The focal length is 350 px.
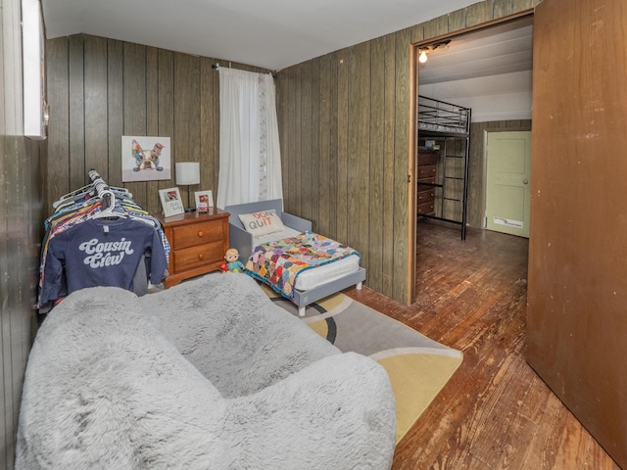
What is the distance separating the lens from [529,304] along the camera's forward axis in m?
2.17

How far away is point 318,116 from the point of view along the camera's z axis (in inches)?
151

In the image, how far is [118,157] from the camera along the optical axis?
11.0ft

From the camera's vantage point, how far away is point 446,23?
102 inches

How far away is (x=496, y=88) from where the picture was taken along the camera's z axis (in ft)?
16.8

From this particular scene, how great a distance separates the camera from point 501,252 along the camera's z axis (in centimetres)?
469

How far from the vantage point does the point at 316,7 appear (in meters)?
2.46

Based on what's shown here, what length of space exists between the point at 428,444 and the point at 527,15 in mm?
2601

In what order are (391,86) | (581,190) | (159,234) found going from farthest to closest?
(391,86)
(159,234)
(581,190)

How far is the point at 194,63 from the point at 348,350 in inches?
129

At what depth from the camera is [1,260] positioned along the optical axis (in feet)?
2.35

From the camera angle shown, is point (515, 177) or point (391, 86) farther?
point (515, 177)

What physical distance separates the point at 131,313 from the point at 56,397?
0.36m

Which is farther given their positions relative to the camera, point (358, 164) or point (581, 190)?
point (358, 164)

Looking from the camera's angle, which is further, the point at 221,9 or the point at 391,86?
the point at 391,86

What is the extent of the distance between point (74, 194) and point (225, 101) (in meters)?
1.84

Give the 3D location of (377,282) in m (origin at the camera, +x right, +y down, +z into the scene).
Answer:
(0.63, 0.47, 3.44)

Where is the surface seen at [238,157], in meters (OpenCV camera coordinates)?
(-0.89, -0.93, 4.14)

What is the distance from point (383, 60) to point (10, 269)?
121 inches

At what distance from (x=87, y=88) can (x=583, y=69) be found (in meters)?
3.64

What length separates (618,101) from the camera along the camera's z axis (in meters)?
1.44

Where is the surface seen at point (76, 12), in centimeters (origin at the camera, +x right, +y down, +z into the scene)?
(-169, -160, 249)

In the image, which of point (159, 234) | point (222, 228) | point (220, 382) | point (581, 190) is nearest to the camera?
point (220, 382)
